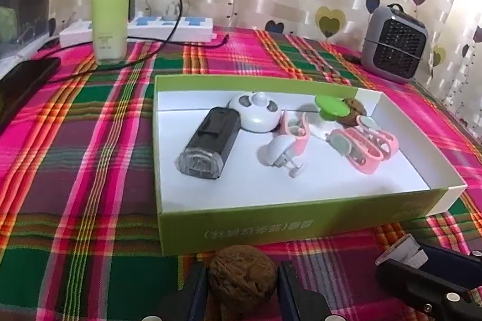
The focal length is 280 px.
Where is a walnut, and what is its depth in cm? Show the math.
Location: (242, 283)
Edges: (212, 254), (268, 299)
Span in the image = sqrt((268 - 212)^2 + (299 - 254)^2) = 72 px
Real span: about 3.0 cm
Distance = focal length * real span / span in the image = 280 * 3.0 / 72 = 11.7 cm
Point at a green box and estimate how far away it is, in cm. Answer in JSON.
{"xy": [287, 227], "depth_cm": 14.7}
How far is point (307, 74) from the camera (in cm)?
34.8
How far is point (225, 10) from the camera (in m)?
0.47
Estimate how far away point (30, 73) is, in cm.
24.0
